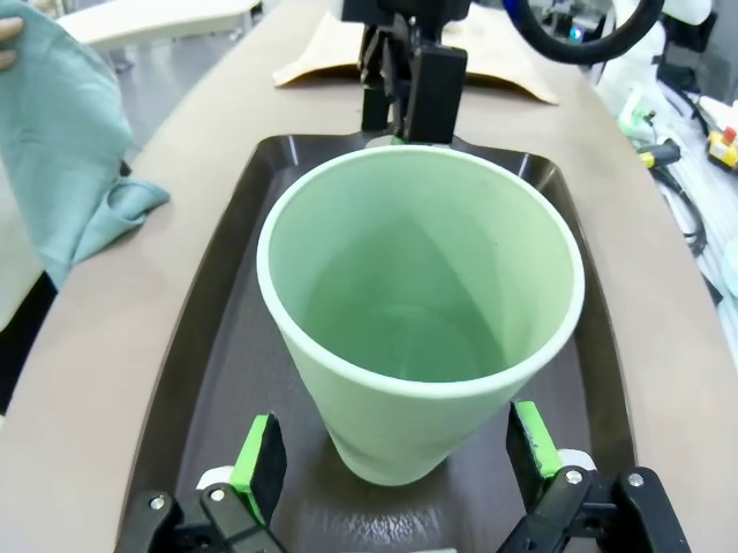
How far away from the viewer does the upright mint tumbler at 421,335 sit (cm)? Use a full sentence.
The range from the camera to the upright mint tumbler at 421,335 is 19.3 cm.
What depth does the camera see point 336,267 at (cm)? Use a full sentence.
Seen from the camera, point 336,267 lies at a depth of 15.3 cm.
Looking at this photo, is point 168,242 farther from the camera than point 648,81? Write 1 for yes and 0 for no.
0
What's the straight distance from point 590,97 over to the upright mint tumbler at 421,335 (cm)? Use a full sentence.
The distance from point 590,97 to the upright mint tumbler at 421,335 is 55.6 cm.
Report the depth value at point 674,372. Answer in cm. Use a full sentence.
Point 674,372 appears at a camera distance of 25.9 cm.
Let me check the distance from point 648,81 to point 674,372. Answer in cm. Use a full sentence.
The segment joining point 648,81 and point 674,372 has a length of 74.5 cm.
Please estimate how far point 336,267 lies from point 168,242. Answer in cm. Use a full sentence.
The distance separating point 336,267 and point 168,242 is roughly 23.7 cm.
